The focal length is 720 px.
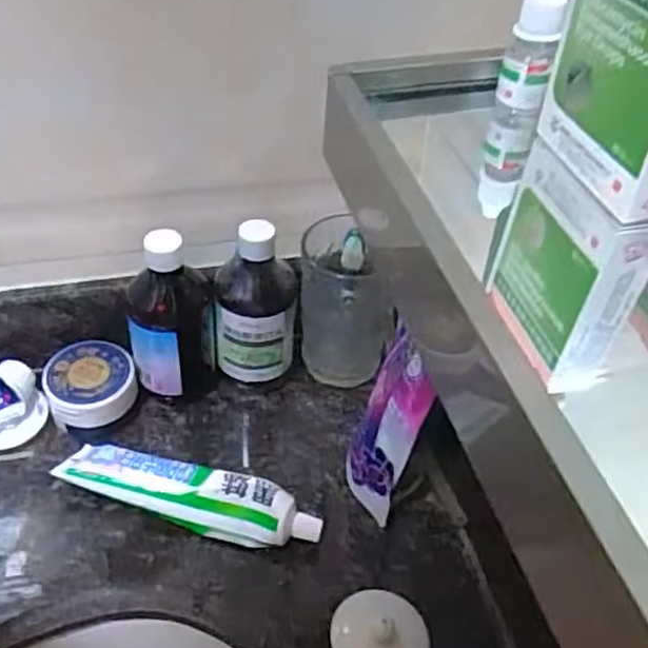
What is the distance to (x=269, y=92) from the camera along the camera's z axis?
19.38 inches

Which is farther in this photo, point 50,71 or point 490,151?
point 50,71

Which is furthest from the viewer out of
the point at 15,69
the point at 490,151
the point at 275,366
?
the point at 275,366

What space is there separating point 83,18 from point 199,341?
24.3 centimetres

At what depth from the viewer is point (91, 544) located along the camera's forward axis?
1.551ft

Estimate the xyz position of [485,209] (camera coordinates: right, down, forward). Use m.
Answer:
(0.079, -0.057, 0.361)

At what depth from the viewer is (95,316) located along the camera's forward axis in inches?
21.82

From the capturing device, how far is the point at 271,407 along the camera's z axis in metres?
0.57

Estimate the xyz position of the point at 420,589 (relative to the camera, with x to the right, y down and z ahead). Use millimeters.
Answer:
(62, 173, 480)

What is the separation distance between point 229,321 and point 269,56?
0.19 m

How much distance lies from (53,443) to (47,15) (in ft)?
0.99

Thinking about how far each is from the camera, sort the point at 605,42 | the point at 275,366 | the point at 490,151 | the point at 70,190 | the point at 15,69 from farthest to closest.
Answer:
1. the point at 275,366
2. the point at 70,190
3. the point at 15,69
4. the point at 490,151
5. the point at 605,42

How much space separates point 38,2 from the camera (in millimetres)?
392

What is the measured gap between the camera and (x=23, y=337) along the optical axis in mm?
547

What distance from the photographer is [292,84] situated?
491mm

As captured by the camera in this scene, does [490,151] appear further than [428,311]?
No

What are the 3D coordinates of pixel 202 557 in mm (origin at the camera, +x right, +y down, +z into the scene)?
(-81, 156, 476)

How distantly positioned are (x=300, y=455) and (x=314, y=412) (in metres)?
0.04

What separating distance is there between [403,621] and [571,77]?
0.32 m

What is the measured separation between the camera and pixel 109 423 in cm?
53.3

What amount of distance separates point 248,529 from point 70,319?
21.7 cm

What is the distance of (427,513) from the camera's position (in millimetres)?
518

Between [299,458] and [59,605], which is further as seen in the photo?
[299,458]
